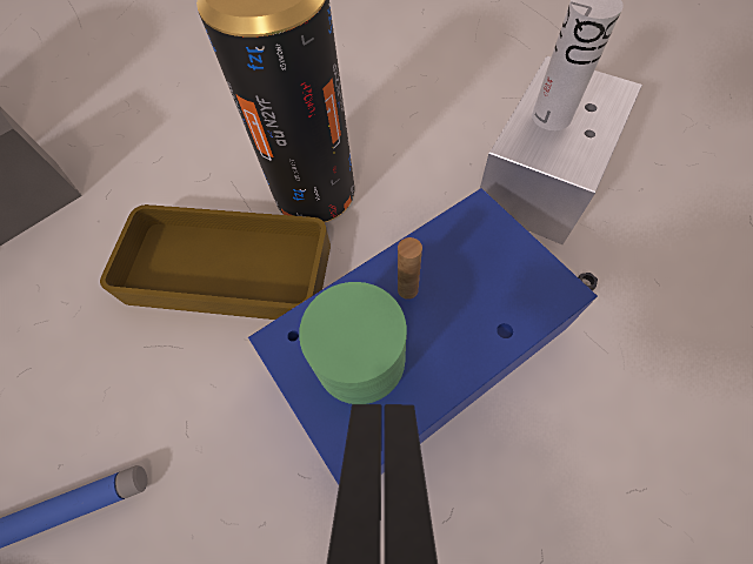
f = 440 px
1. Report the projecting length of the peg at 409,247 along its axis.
Approx. 4 centimeters
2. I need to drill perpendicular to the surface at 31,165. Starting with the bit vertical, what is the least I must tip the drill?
Approx. 90°
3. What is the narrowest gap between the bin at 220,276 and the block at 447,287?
Approx. 1 centimeter
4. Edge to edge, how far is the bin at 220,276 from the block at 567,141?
Approx. 10 centimeters
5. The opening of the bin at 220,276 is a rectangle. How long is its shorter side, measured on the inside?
Approx. 5 centimeters
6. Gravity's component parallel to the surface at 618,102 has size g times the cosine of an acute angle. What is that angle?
Approx. 90°
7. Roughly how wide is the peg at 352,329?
Approx. 4 centimeters
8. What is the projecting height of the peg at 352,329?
Approx. 4 centimeters
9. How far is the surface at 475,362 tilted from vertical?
Approx. 90°
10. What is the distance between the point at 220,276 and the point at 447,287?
Approx. 14 centimeters
